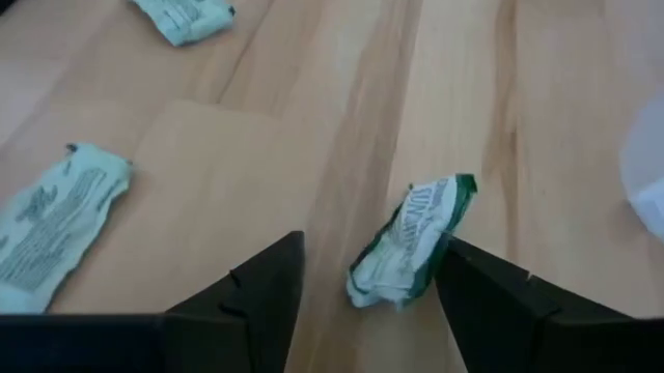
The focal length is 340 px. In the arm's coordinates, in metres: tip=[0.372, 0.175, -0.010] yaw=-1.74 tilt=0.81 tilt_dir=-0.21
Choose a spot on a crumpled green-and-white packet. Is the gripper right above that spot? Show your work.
Crumpled green-and-white packet: at (410, 244)
Spot straight below the gripper: (365, 245)
Gap right in the image ≈ 0.010 m
Gap up in the image ≈ -0.004 m
Image right, in the arm's axes = (cos(yaw), sin(yaw)) = (cos(-1.74), sin(-1.74)) = (-0.168, -0.986)
Image up, in the arm's axes = (-sin(yaw), cos(yaw)) = (0.986, -0.168)
Move = gap right · image right + gap up · image up = 0.010 · (-0.168, -0.986) + (-0.004) · (0.986, -0.168) = (-0.006, -0.009) m
Target = tip + move = (0.372, 0.175) + (-0.006, -0.009) = (0.366, 0.166) m
Length of the move = √((-0.006)² + (-0.009)²) = 0.011 m
Lined up (within 0.02 m)? 0.011 < 0.02, so yes
